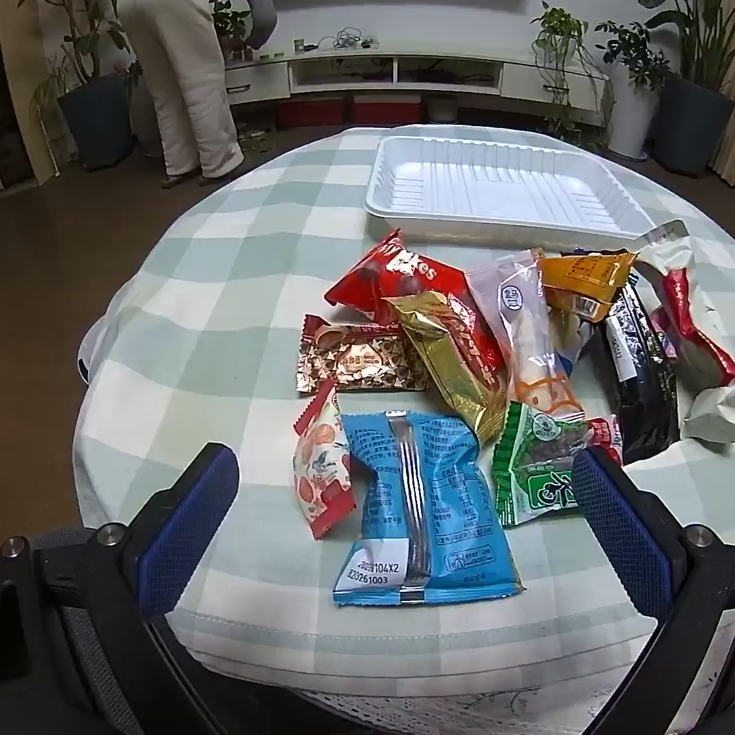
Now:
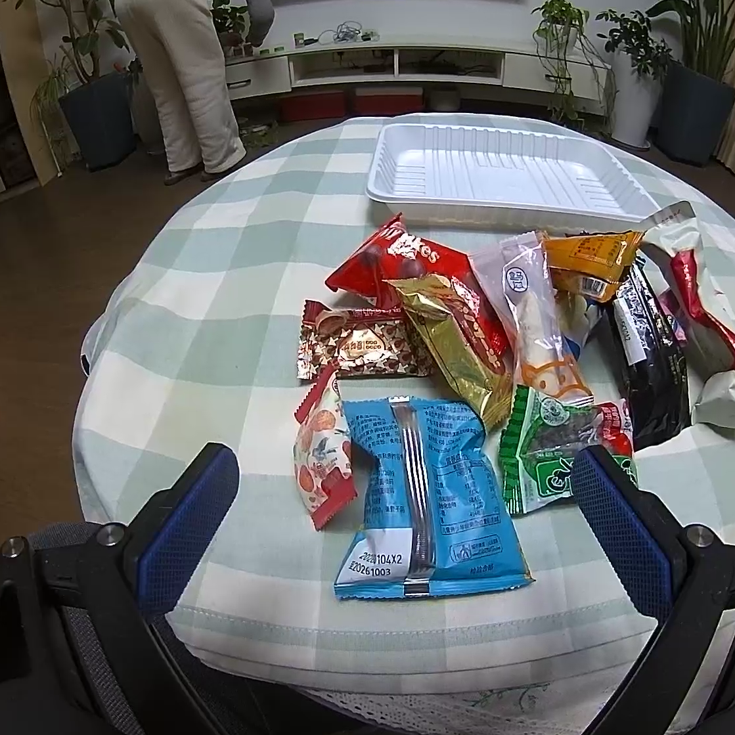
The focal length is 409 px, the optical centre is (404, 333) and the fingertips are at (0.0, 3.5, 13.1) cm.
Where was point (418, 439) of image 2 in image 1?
[414, 453]
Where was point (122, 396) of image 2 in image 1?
[122, 404]
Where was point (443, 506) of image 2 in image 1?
[438, 518]
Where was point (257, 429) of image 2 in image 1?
[257, 439]
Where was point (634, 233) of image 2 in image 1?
[627, 254]
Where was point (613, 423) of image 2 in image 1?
[604, 438]
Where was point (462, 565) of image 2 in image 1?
[456, 574]
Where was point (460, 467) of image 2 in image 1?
[454, 481]
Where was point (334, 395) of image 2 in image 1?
[334, 410]
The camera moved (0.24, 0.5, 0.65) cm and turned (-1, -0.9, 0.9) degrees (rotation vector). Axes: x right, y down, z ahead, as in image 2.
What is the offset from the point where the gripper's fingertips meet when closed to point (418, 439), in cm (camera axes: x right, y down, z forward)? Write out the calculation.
Match in image 1: (414, 453)
Lens distortion: small
Without the rotation = (414, 453) rotated by (1, 0.9, -0.9) degrees = (422, 445)
Disparity in y = 445 - 439 = 6 px, too small to triangulate
Depth by eye ≈ 18.3 cm
Right of the camera = (x - centre x) × depth / focal length = (418 - 404) × 18.3 / 409 = 0.6 cm
Down from the camera = (y - centre y) × depth / focal length = (439 - 333) × 18.3 / 409 = 4.7 cm
From the fingertips = (right, down, depth) - fingertips = (0.6, 4.7, 18.3) - (0.0, 3.5, 13.1) = (0.6, 1.2, 5.2) cm
Between the fingers? no
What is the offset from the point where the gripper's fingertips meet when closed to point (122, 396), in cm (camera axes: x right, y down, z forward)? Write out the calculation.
Match in image 1: (122, 404)
Lens distortion: too large to triangulate
Depth by eye ≈ 20.8 cm
Right of the camera ≈ -17.6 cm
Down from the camera ≈ 3.9 cm
From the fingertips = (right, down, depth) - fingertips = (-17.6, 3.9, 20.8) - (0.0, 3.5, 13.1) = (-17.6, 0.4, 7.7) cm
Between the fingers? no
